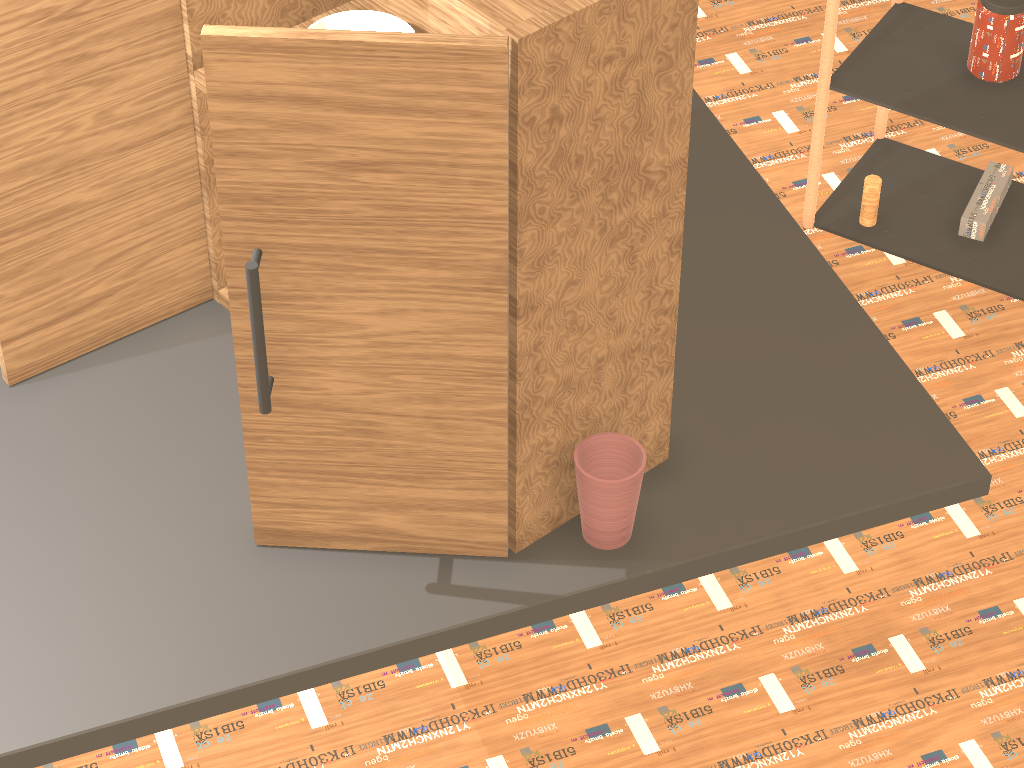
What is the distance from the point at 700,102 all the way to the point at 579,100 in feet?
2.835

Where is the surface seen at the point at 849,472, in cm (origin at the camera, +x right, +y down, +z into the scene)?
(33.1, 8.7, 222.2)

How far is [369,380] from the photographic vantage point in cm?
199.3

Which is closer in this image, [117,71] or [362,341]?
[362,341]

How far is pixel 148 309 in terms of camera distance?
2.366m

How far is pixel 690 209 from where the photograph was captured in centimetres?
253.3

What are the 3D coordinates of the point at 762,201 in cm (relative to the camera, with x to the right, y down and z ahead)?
(28.1, -20.5, 254.4)

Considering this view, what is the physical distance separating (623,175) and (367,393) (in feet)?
0.977

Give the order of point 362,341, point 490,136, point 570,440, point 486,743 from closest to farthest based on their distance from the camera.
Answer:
point 490,136
point 362,341
point 570,440
point 486,743

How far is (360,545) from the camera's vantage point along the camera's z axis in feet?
7.003

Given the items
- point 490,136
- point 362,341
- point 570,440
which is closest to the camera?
point 490,136

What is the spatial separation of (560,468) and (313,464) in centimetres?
23.1

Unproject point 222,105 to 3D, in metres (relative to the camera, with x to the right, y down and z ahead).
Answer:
(-0.230, -0.222, 1.805)

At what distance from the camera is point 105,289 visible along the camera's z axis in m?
2.314

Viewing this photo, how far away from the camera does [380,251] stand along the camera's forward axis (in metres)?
1.895

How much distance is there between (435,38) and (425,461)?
0.451 m

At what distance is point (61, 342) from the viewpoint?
7.606ft

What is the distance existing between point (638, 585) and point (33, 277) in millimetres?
673

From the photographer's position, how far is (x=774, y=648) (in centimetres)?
312.2

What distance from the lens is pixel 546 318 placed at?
197.4 centimetres

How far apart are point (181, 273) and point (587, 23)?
0.715 meters

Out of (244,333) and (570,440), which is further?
(570,440)
